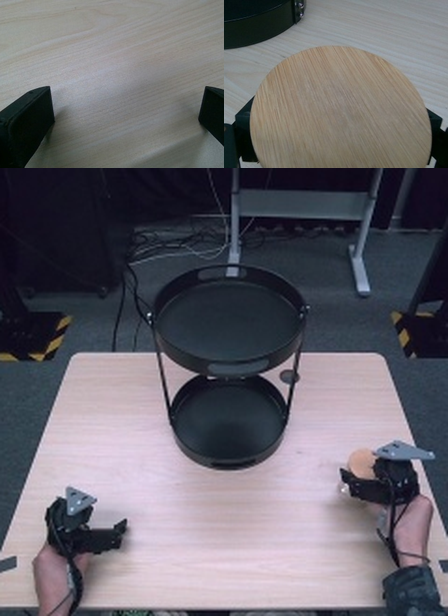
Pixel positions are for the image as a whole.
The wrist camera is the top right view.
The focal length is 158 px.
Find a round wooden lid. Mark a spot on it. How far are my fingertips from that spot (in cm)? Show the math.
Where the fingertips would meet: pixel (326, 98), depth: about 11.2 cm
Round wooden lid: pixel (340, 108), depth: about 6.8 cm
Forward = object depth - fingertip depth = 6.8 - 11.2 = -4.4 cm
Right of the fingertips: about 0.2 cm
Down from the fingertips: about 0.1 cm
Distance = sqrt(forward^2 + right^2 + down^2) = sqrt((-4.4)^2 + 0.2^2 + 0.1^2) = 4.4 cm
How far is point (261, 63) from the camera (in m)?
0.20
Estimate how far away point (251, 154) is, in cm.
7.7
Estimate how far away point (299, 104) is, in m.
0.07
